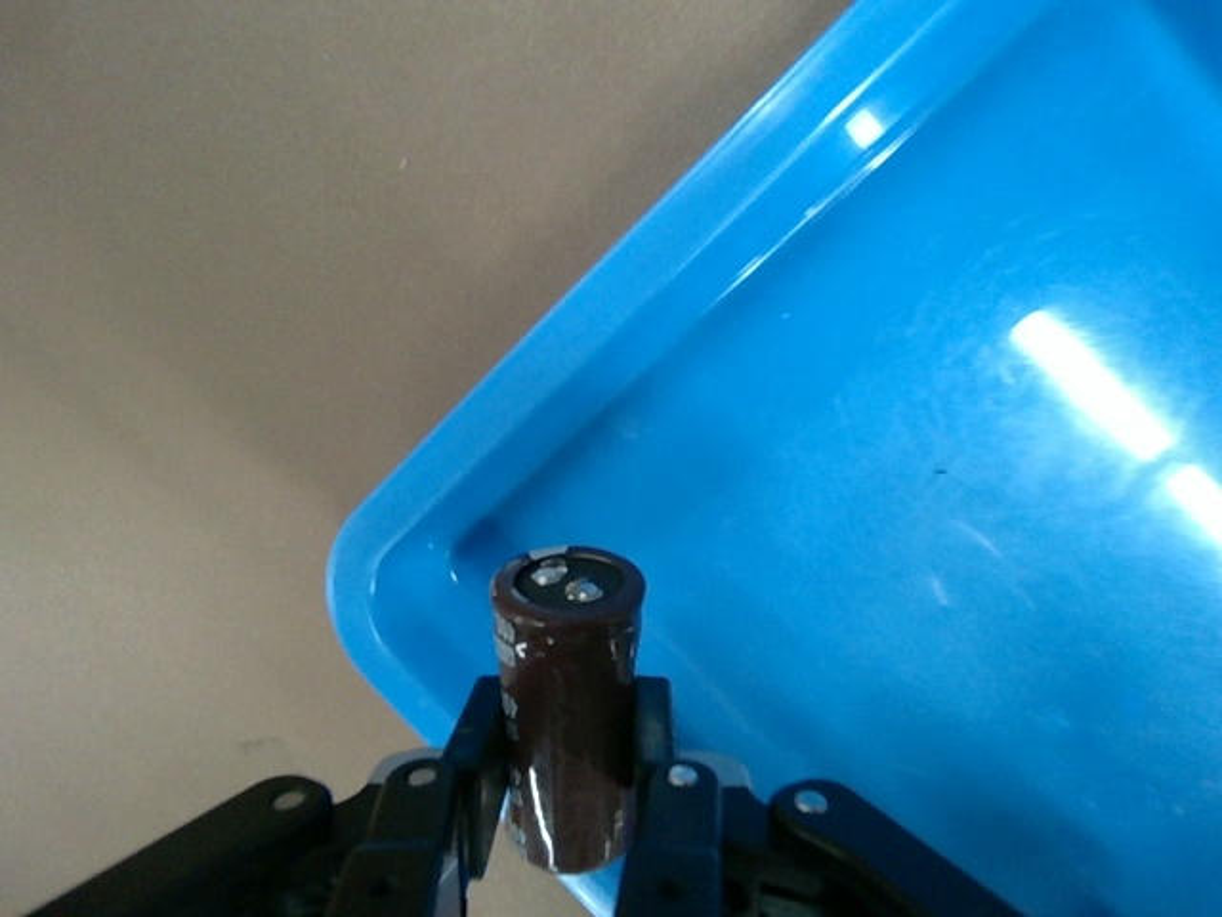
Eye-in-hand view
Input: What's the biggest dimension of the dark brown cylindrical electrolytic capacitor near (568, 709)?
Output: 6.5 cm
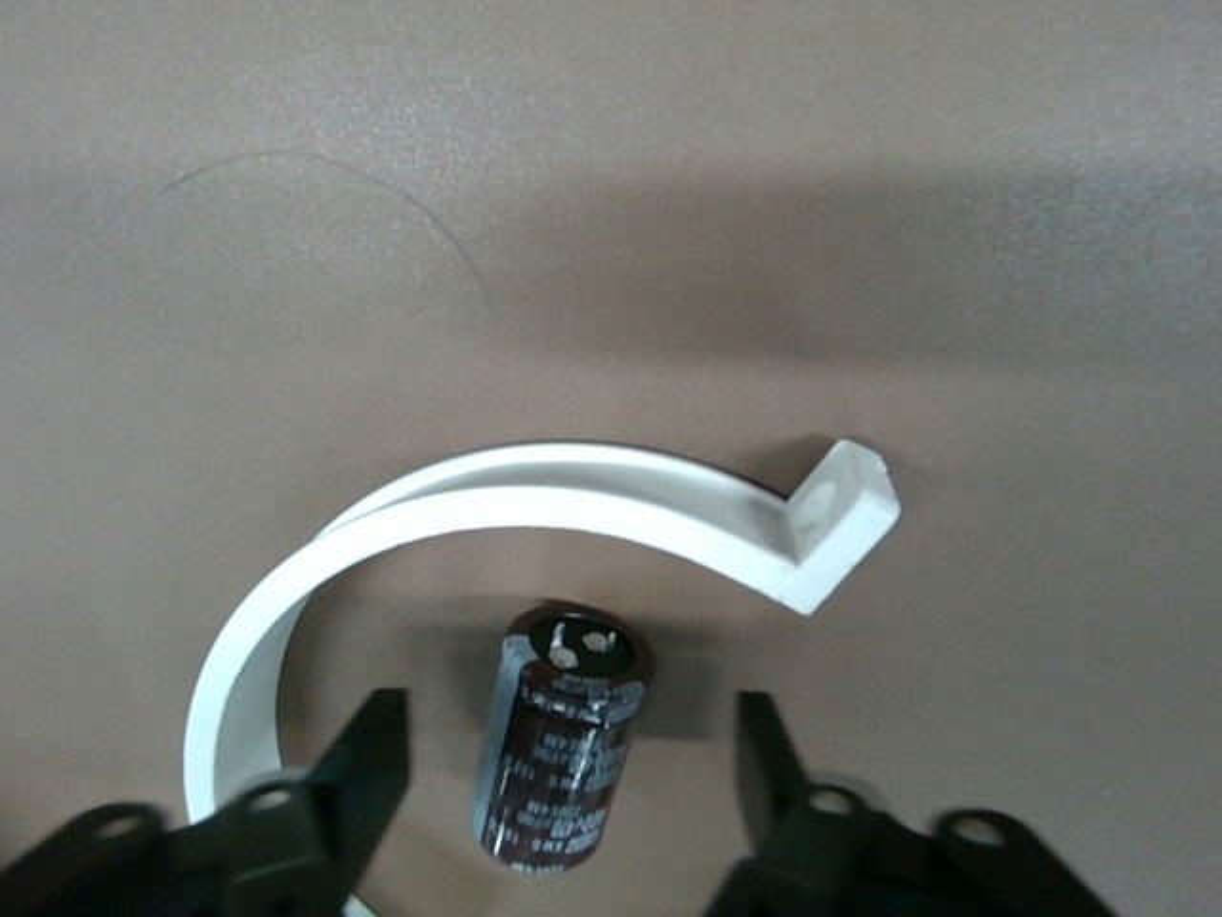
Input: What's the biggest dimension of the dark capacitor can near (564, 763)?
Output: 5.3 cm
